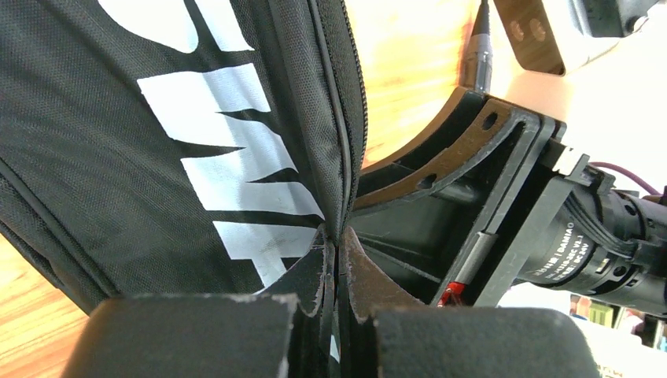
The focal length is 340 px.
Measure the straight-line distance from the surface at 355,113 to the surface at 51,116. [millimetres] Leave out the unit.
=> 108
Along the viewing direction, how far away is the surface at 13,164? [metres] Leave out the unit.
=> 0.115
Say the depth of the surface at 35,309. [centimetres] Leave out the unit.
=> 12.7
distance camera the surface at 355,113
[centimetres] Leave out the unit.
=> 10.8
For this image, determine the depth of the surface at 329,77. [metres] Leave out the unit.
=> 0.100
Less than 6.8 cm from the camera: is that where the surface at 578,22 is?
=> no
